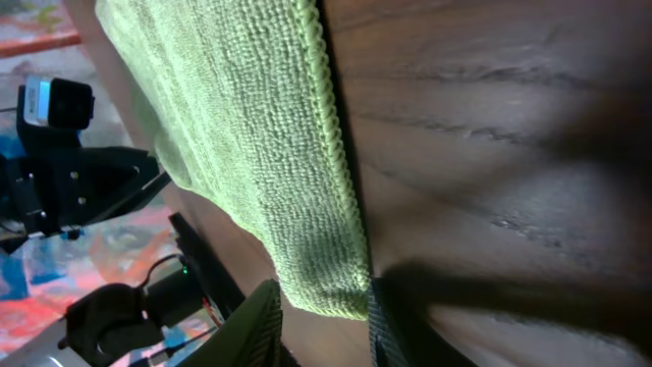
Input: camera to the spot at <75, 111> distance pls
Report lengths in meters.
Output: In camera coordinates, the spot at <75, 111> has a depth of 0.291 meters.
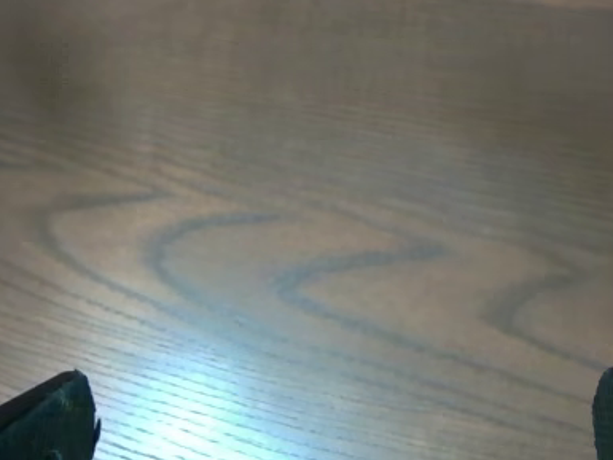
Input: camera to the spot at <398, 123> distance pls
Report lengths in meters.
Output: In camera coordinates, the spot at <398, 123> has a depth of 0.346 meters.
